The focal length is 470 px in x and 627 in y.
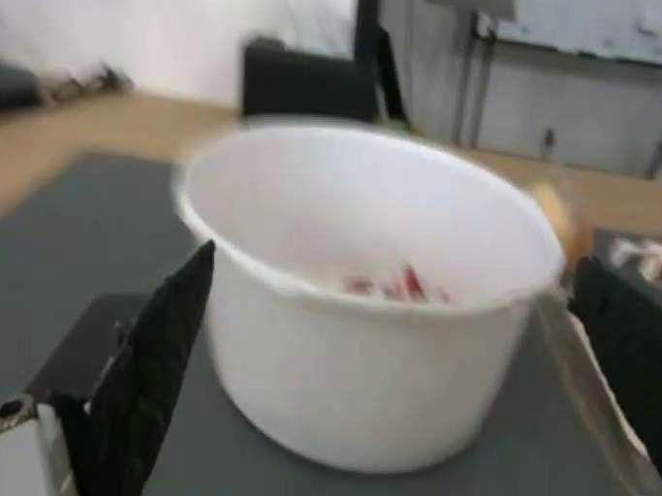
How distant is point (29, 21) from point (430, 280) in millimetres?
763

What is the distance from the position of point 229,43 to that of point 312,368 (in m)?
0.651

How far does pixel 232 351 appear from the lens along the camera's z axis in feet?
0.824

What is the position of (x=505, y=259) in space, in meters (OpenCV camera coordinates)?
(0.113, 0.005, 0.298)

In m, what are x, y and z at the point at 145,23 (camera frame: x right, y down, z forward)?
(-0.296, -0.270, 0.780)

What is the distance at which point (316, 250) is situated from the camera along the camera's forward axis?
384mm

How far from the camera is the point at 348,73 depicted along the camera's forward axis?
2.189 feet

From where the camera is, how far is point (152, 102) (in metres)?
0.763

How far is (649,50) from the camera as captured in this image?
2.681 m

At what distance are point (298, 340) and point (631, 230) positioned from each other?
0.567 m

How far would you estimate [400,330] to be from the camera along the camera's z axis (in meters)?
0.210

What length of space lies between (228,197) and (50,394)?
257mm

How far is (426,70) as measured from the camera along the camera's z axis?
111.54 inches

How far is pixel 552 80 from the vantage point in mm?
2879

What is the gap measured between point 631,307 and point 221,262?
0.173 meters

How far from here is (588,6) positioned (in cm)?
261.4

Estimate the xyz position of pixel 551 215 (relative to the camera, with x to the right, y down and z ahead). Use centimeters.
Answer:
(22.1, -2.4, 45.9)

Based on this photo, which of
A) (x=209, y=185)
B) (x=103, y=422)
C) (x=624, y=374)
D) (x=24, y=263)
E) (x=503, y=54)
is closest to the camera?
(x=103, y=422)

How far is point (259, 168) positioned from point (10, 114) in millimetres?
452

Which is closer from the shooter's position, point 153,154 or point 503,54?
point 153,154

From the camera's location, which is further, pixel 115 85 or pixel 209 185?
pixel 115 85

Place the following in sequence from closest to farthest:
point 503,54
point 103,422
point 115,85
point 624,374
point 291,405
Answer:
1. point 103,422
2. point 624,374
3. point 291,405
4. point 115,85
5. point 503,54

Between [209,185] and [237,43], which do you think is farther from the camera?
[237,43]
